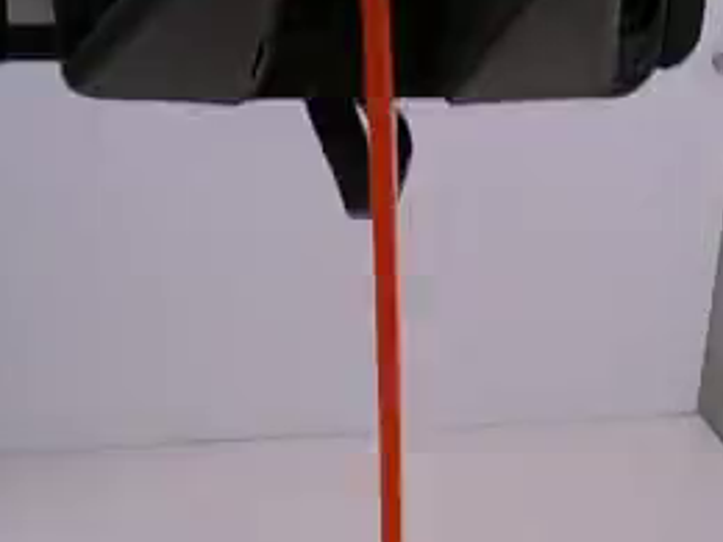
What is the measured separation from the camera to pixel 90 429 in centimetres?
87.7

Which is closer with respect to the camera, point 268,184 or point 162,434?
point 268,184

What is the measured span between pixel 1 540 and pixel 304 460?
0.779 ft

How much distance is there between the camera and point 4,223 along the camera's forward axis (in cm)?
81.2

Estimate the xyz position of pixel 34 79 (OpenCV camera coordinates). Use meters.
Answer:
(-0.226, -0.132, 0.778)

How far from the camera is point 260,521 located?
78.5cm

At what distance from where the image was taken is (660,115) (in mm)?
852

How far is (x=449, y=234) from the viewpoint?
0.858 metres

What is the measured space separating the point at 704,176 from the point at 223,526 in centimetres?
46.7

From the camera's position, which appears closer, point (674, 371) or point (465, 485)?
point (465, 485)

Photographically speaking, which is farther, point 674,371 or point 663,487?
point 674,371

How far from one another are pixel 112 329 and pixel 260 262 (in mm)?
126

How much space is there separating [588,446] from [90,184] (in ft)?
1.465

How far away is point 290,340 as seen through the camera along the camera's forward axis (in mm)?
870

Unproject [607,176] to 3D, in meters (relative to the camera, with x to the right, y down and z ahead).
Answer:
(0.193, -0.073, 0.863)

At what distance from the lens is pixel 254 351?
87.0 cm

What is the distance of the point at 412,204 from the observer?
0.846 metres
